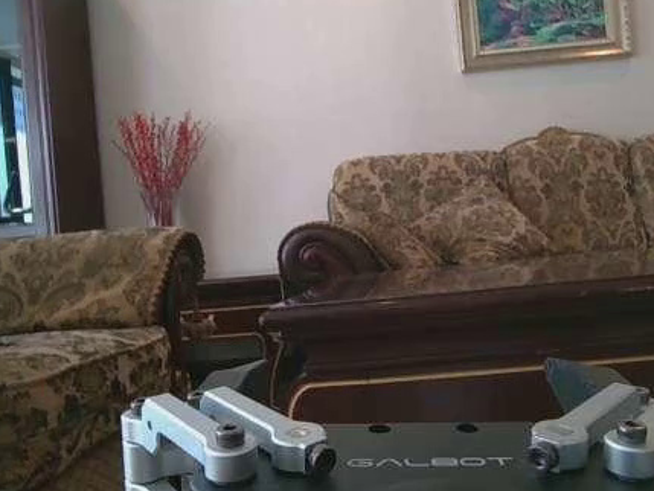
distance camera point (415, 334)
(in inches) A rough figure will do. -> 29
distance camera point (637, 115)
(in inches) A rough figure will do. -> 106
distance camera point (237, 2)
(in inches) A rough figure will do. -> 115
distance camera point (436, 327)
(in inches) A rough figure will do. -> 29
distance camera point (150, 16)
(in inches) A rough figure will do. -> 117
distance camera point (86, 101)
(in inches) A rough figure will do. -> 115
